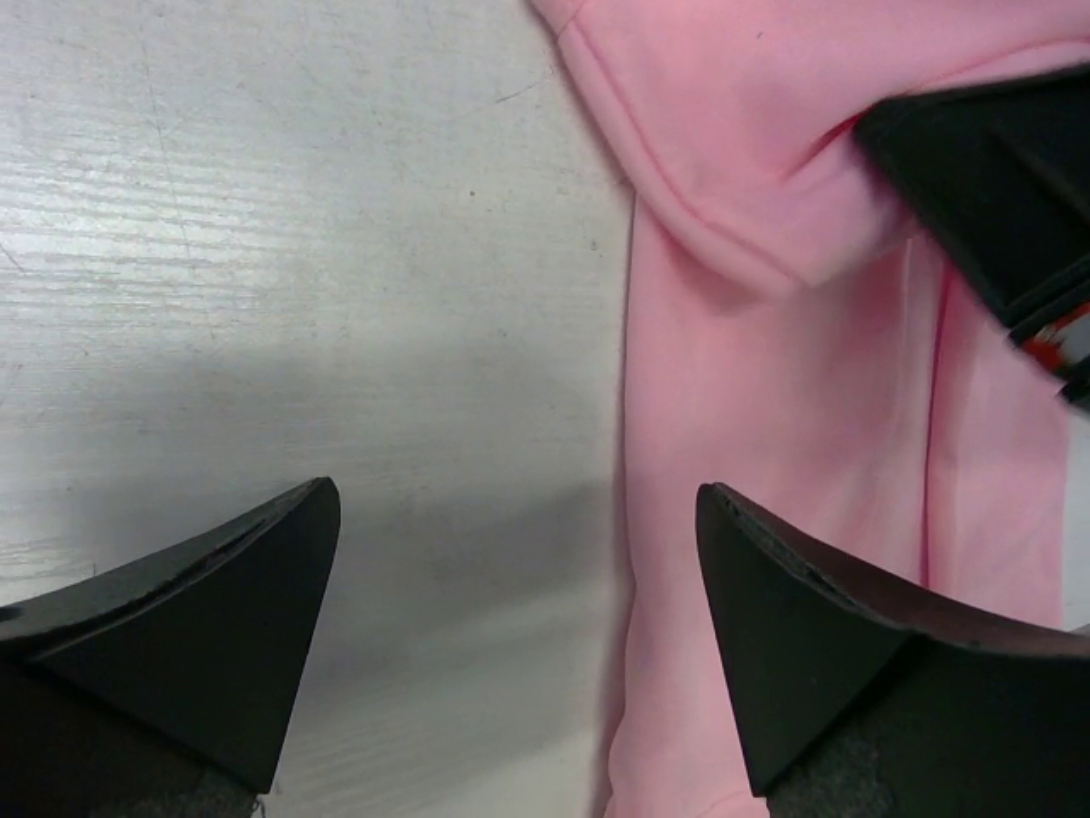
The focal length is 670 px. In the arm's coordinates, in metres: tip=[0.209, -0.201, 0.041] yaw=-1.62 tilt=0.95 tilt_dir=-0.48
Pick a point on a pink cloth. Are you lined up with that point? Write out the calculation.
Pink cloth: pixel (814, 365)
Going straight down, the gripper lands at: (473, 478)
Offset right in the image ≈ 0.120 m
Offset up in the image ≈ 0.031 m
Image right, in the arm's axes = (cos(yaw), sin(yaw)) = (cos(-1.62), sin(-1.62)) = (-0.049, -0.999)
Image up, in the arm's axes = (-sin(yaw), cos(yaw)) = (0.999, -0.049)
Move = offset right × image right + offset up × image up = 0.120 × (-0.049, -0.999) + 0.031 × (0.999, -0.049) = (0.025, -0.121) m
Target = tip + move = (0.209, -0.201) + (0.025, -0.121) = (0.234, -0.322) m
Distance to move = √(0.025² + (-0.121)²) = 0.124 m
Lined up (within 0.02 m)? 0.124 ≥ 0.02, so no
